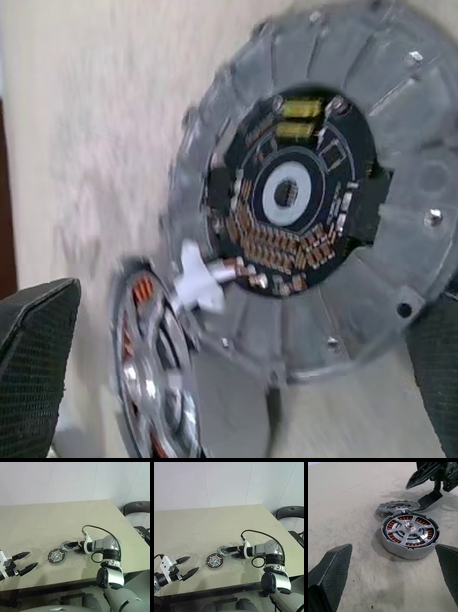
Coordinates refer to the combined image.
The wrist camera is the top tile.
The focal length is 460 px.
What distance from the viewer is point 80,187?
341mm

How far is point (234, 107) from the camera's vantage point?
124 millimetres

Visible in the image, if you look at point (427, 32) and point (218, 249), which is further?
point (218, 249)

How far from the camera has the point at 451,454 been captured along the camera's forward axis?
8.2cm

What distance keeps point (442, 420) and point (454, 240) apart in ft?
0.107

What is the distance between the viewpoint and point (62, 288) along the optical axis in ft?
0.304

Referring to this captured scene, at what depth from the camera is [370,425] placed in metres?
0.120

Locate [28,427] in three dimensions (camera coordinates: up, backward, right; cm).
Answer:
(-3.2, -6.9, -3.2)

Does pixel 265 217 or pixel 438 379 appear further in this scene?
pixel 265 217

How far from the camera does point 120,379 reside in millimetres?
189

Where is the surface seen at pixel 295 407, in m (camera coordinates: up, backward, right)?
(-0.058, -0.149, 0.022)

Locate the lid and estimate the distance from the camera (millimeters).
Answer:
[326,194], 104 millimeters

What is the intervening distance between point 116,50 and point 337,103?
193mm

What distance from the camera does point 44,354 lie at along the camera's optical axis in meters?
0.078

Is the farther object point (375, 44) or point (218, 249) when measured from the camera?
point (218, 249)

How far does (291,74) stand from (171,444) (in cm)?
11.9

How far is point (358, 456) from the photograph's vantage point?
4.89 inches

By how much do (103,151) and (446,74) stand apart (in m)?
0.238
